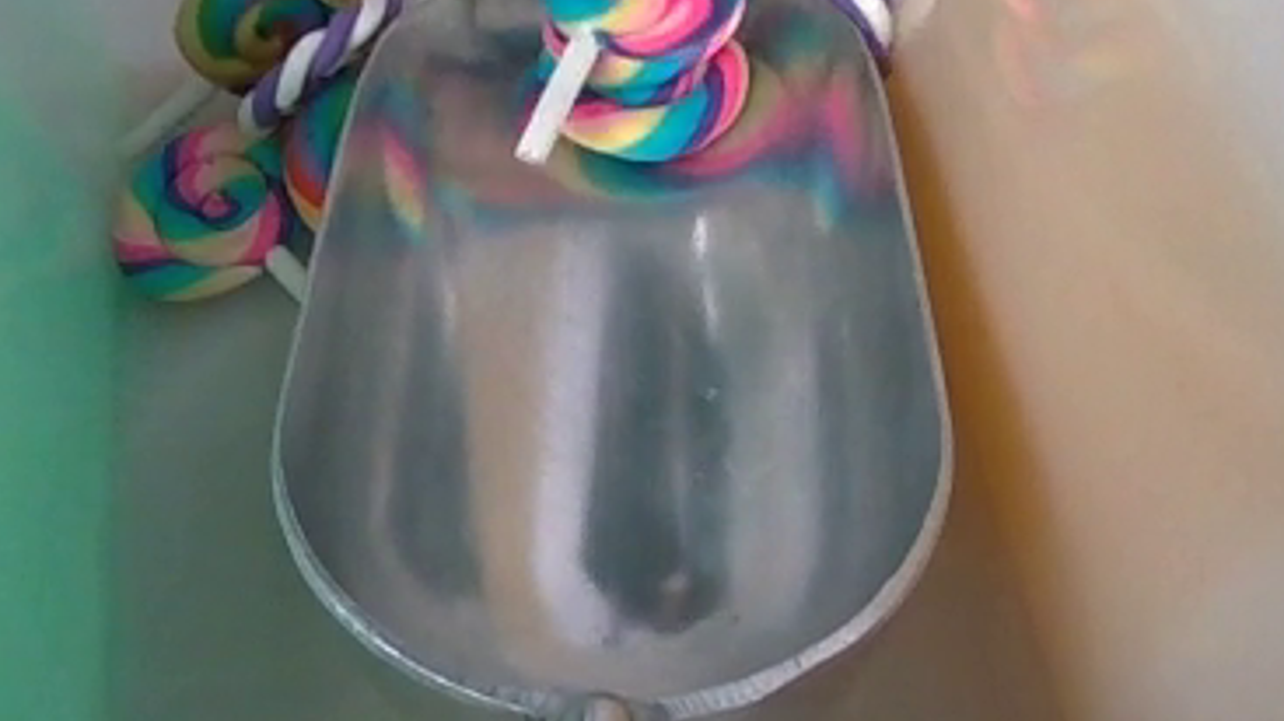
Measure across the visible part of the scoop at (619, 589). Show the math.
Actual size ≈ 4.8 cm
Opposite edges: (316, 589), (907, 589)
Apparent size = 907 - 316 = 591 px
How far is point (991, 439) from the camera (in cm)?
14.9
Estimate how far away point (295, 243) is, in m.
0.168
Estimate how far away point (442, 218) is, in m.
0.143
